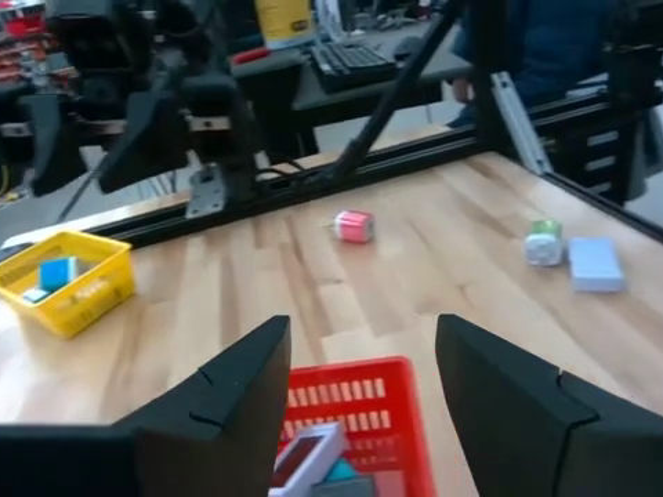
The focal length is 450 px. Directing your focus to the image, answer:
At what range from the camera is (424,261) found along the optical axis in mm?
442

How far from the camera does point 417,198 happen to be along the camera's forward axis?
55.7 centimetres

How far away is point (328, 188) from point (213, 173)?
0.663 feet

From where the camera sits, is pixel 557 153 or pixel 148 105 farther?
pixel 557 153

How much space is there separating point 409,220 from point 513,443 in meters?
0.456

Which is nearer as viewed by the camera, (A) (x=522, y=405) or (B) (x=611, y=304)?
(A) (x=522, y=405)

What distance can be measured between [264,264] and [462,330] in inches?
16.32

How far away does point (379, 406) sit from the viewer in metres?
0.273

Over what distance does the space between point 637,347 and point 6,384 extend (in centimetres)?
52.3

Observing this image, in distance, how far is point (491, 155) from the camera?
0.624m

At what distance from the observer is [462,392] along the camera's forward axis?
0.090 meters

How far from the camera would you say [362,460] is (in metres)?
0.273

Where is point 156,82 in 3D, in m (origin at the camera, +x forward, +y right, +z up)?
(0.318, -0.125, 0.119)

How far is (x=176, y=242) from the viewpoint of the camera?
0.586 metres

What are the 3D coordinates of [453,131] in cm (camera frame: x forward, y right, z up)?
(66.5, 18.1, 17.3)

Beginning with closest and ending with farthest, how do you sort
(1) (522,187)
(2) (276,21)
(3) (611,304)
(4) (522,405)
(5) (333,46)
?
(4) (522,405), (3) (611,304), (1) (522,187), (2) (276,21), (5) (333,46)

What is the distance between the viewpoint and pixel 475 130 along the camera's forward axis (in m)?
0.632

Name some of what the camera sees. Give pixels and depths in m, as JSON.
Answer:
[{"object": "red tray", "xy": [366, 376], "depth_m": 0.267}]
